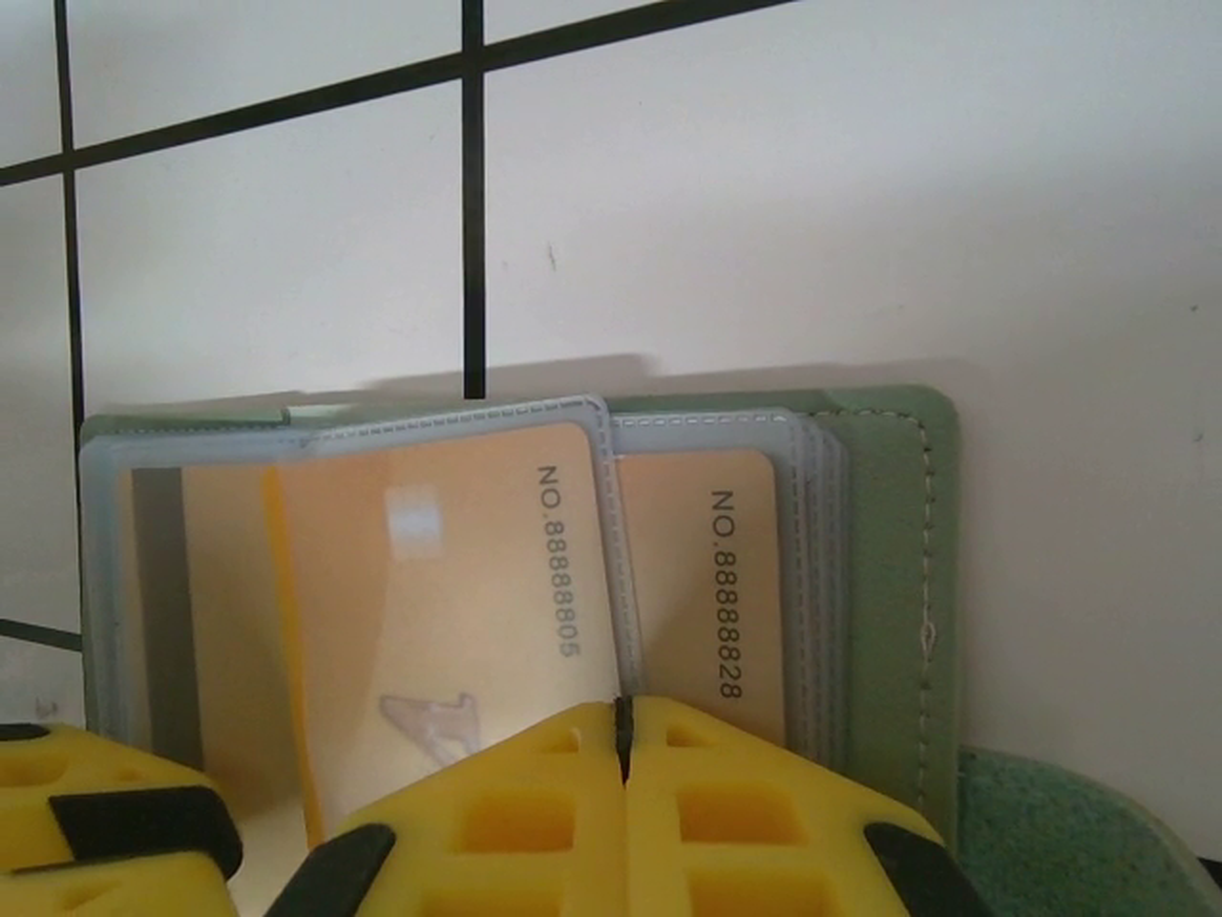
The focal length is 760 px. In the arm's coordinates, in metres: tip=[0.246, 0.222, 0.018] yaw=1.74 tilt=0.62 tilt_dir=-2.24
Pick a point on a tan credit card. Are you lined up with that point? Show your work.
Tan credit card: pixel (697, 507)
Where the gripper would land, going straight down: (660, 717)
Offset right in the picture ≈ 0.009 m
Offset up in the picture ≈ 0.029 m
Picture right, in the arm's axes = (cos(yaw), sin(yaw)) = (cos(1.74), sin(1.74)) = (-0.168, 0.986)
Picture up, in the arm's axes = (-sin(yaw), cos(yaw)) = (-0.986, -0.168)
Move = offset right × picture right + offset up × picture up = 0.009 × (-0.168, 0.986) + 0.029 × (-0.986, -0.168) = (-0.030, 0.004) m
Target = tip + move = (0.246, 0.222) + (-0.030, 0.004) = (0.216, 0.226) m
Length of the move = √((-0.030)² + 0.004²) = 0.030 m
Lined up (within 0.02 m)? 0.030 ≥ 0.02, so no
